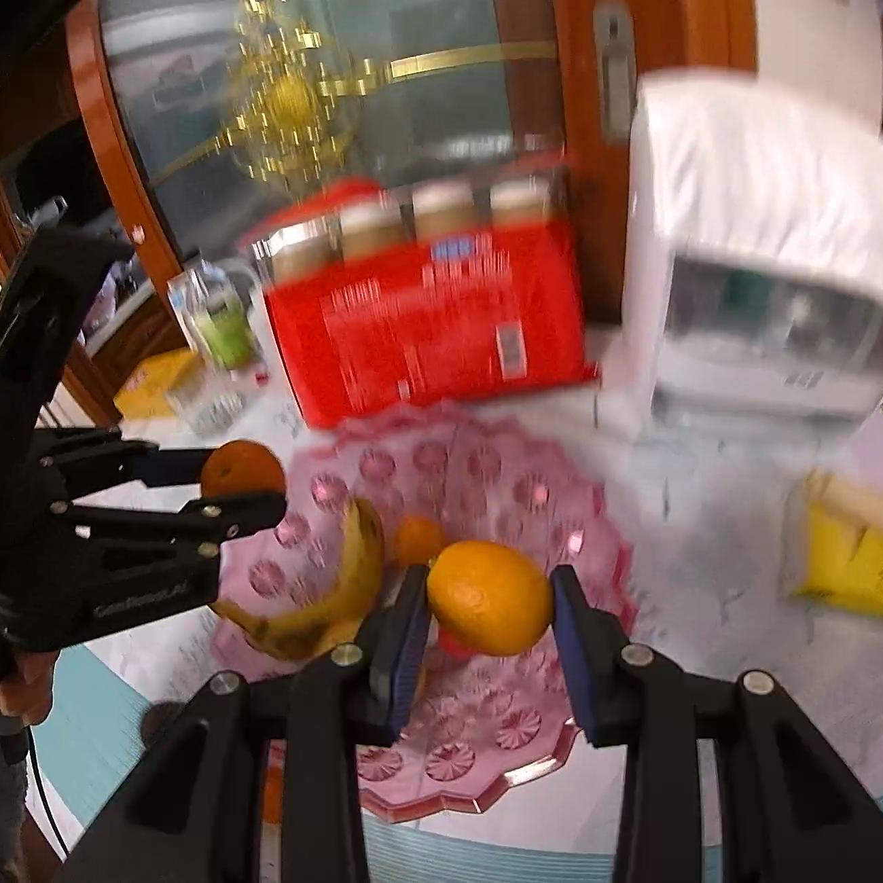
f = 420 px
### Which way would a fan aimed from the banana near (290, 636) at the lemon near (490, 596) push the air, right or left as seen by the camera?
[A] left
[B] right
[B] right

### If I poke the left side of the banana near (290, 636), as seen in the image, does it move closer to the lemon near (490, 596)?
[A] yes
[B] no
[A] yes

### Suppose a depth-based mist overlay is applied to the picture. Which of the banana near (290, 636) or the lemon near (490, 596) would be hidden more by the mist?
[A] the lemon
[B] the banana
[B] the banana

